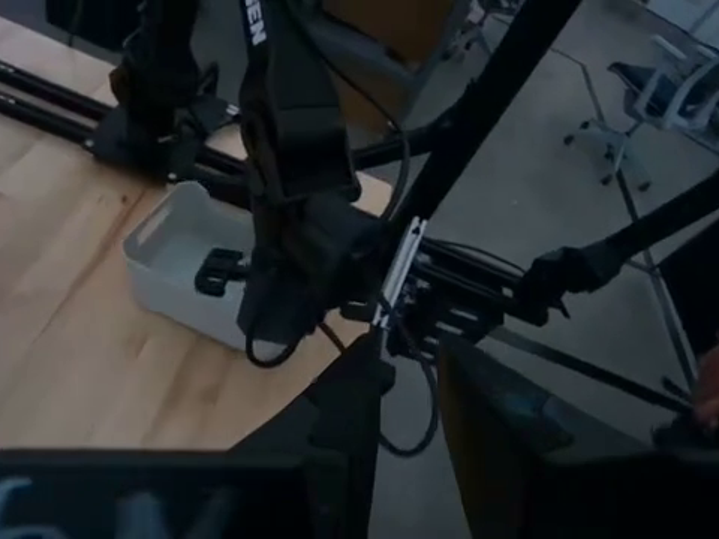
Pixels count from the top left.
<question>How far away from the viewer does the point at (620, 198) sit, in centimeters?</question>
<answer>Around 311 cm</answer>
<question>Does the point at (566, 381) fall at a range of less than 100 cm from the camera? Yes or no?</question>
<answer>No</answer>
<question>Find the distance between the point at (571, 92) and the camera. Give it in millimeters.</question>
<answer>Around 3904 mm</answer>
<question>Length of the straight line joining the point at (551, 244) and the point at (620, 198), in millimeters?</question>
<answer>Around 987 mm</answer>
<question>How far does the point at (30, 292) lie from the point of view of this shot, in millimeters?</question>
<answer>Around 501 mm</answer>
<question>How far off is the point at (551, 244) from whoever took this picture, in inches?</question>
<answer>Around 98 in</answer>
